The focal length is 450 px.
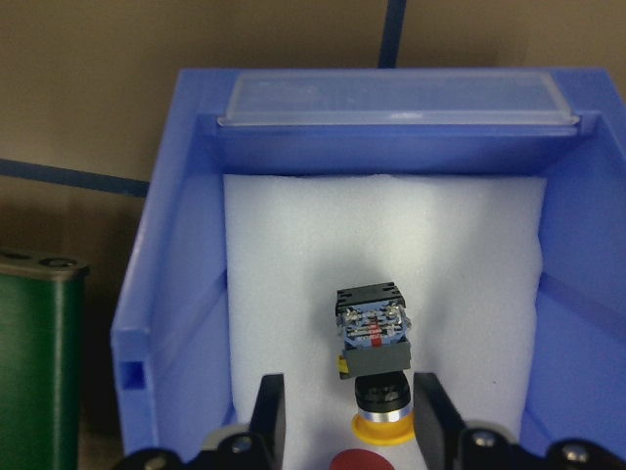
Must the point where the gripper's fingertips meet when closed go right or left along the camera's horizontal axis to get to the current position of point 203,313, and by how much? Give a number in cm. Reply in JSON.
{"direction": "left", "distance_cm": 6.2}

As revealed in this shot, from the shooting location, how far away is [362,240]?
9.64 inches

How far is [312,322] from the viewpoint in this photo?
0.254m

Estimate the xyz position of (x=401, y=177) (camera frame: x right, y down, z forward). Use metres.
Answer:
(0.045, -0.030, 0.239)

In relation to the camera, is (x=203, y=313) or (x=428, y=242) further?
(x=428, y=242)

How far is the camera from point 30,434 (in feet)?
0.751

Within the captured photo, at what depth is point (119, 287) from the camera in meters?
0.285

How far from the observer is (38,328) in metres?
0.218

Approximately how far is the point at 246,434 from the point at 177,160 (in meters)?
0.113

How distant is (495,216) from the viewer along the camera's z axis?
0.242 metres

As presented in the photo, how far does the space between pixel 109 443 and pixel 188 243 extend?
0.202 metres

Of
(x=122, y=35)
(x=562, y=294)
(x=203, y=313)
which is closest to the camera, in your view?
(x=203, y=313)

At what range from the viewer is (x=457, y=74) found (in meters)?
0.211

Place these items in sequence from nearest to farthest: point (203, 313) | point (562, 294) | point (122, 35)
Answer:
1. point (203, 313)
2. point (562, 294)
3. point (122, 35)

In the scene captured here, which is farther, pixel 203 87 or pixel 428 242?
pixel 428 242

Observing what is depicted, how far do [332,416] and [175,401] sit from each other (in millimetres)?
122

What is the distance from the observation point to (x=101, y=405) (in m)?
0.300

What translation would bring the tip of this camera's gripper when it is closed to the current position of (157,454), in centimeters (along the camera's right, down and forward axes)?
(-4.8, -0.7, -5.5)

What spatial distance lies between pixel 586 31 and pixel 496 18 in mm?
51

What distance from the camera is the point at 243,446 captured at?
110mm

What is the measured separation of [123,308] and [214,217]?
8.4 centimetres

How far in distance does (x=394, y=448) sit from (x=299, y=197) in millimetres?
159

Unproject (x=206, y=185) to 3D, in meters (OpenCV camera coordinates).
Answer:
(-0.050, -0.023, 0.212)

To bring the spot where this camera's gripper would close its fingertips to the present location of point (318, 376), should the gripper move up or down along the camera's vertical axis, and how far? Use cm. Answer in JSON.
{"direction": "down", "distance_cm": 2.3}

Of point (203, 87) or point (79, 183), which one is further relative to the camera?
point (79, 183)

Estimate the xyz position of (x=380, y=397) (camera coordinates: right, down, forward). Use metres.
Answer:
(0.032, 0.079, 0.222)

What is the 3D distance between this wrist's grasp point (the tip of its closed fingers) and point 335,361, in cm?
10.0
